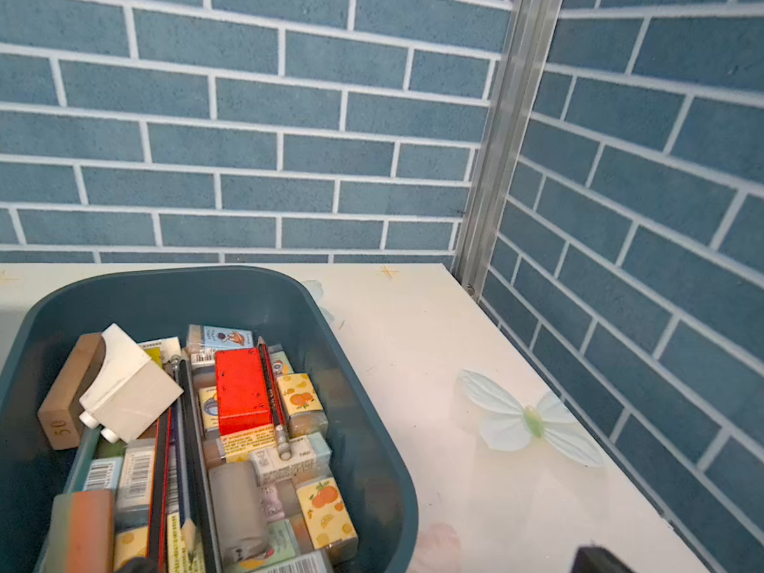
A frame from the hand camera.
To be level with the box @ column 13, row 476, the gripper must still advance 3.0 inches.
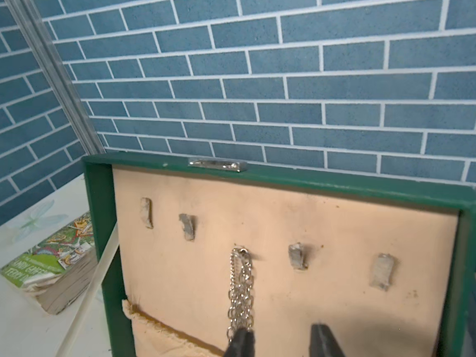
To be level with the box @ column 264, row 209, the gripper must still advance 2.9 inches.
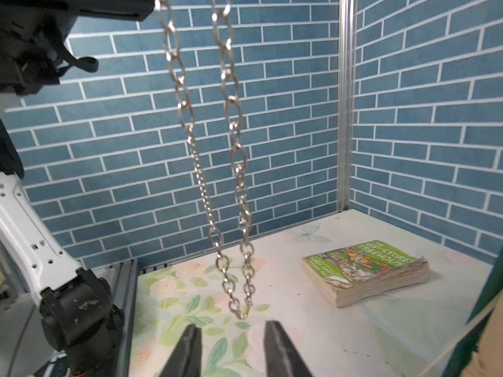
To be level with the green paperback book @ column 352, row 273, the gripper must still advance 11.2 inches.
